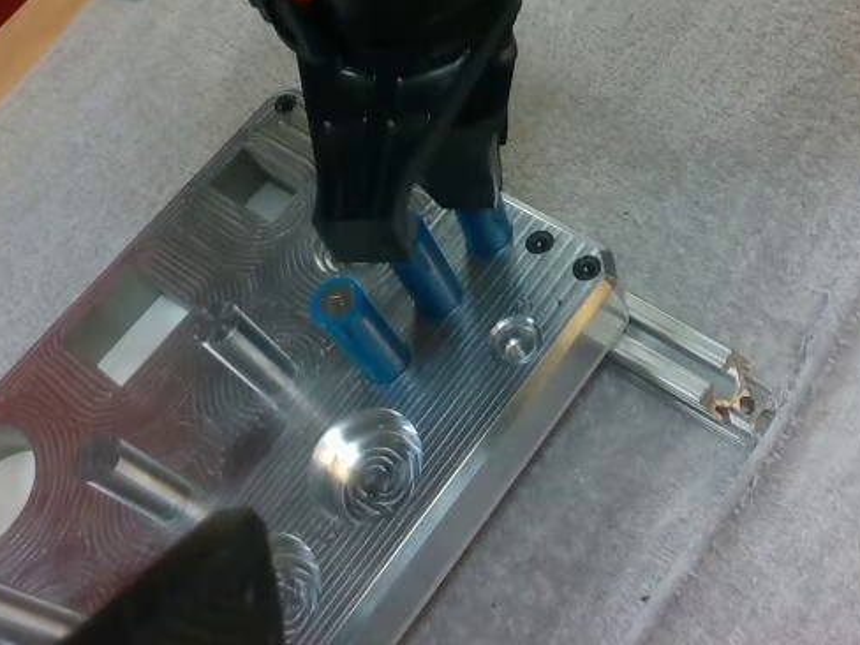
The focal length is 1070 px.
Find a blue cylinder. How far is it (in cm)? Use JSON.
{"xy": [344, 309], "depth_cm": 34.6}
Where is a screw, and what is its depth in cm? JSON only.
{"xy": [540, 240], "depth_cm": 39.8}
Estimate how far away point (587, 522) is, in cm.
39.9
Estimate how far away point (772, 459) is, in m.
0.395
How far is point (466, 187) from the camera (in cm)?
35.8
